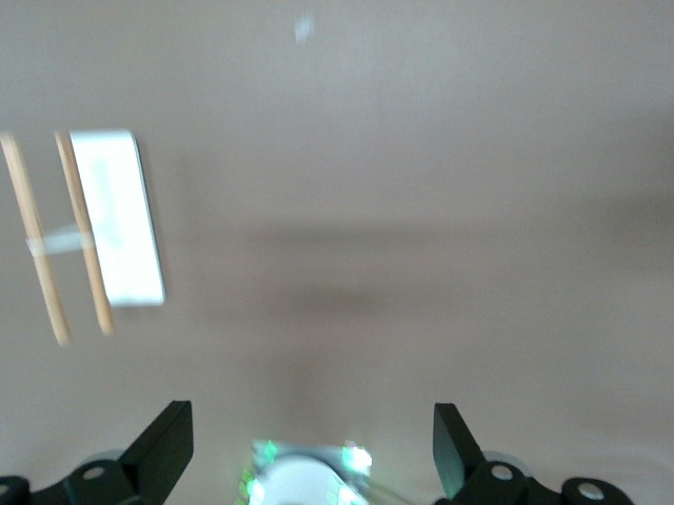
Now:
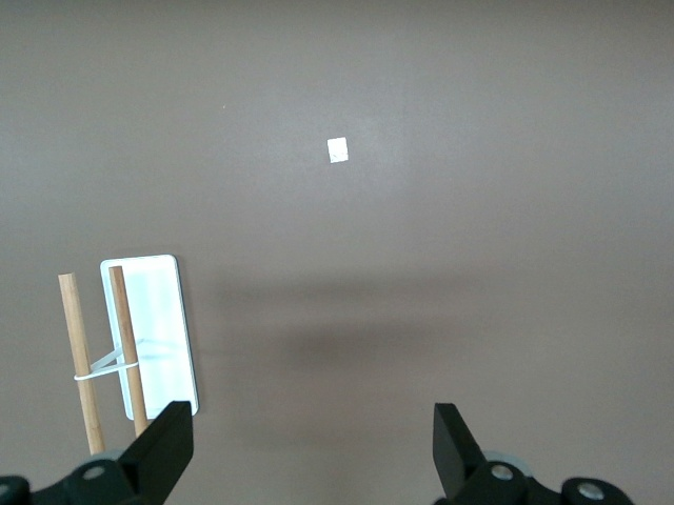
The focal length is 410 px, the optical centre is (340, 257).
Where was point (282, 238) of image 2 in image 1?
[245, 123]
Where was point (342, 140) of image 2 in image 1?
[310, 17]
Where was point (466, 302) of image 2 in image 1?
[433, 201]
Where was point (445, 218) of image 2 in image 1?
[417, 108]
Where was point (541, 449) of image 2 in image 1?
[497, 352]
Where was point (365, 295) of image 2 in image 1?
[330, 188]
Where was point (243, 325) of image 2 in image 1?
[206, 214]
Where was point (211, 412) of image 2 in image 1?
[177, 300]
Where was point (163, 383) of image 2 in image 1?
[126, 268]
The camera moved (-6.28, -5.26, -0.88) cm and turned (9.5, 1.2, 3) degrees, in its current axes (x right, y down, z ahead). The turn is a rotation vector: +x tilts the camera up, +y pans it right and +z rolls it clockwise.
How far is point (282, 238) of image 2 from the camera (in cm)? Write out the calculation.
Same point in image 1: (245, 123)
Lens distortion: small
Corrected for the turn = (245, 123) rotated by (-9.5, -1.2, -3) degrees = (235, 200)
Disparity in x = 235 - 282 = -47 px
Pixels from centre = 235 - 340 = -105 px
Depth = (focal length * move right - pixels from centre * move ahead) / disparity = (410 * (-6.28) - (-105) * (-0.88)) / (-47) = (-2574.8 - 92.4) / (-47) = -2667.2 / (-47) = 56.7 cm
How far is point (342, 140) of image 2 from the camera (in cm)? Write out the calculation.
Same point in image 1: (310, 17)
Lens distortion: small
Corrected for the turn = (310, 17) rotated by (-9.5, -1.2, -3) degrees = (294, 102)
Disparity in x = 294 - 342 = -48 px
Pixels from centre = 294 - 340 = -46 px
Depth = (focal length * move right - pixels from centre * move ahead) / disparity = (410 * (-6.28) - (-46) * (-0.88)) / (-48) = (-2574.8 - 40.48) / (-48) = -2615.28 / (-48) = 54.5 cm
